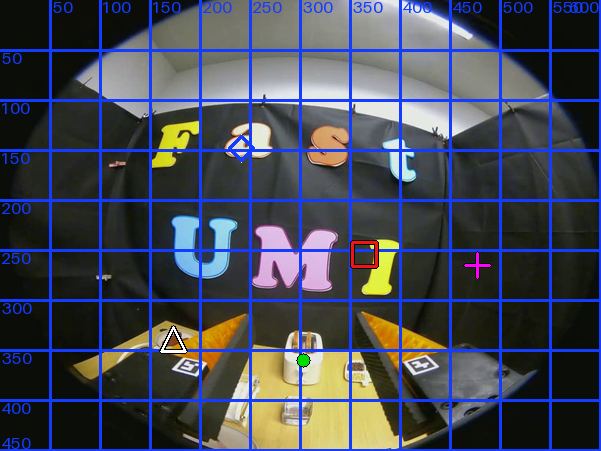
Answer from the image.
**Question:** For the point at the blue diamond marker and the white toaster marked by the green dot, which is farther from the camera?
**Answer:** the point at the blue diamond marker

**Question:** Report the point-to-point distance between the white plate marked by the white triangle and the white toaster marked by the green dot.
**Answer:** 588 millimeters

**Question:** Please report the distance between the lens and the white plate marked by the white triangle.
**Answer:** 623 millimeters

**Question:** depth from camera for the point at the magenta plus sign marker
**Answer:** 663 millimeters

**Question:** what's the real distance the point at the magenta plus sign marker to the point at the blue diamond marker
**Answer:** 1273 millimeters

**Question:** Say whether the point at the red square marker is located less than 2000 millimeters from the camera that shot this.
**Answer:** yes

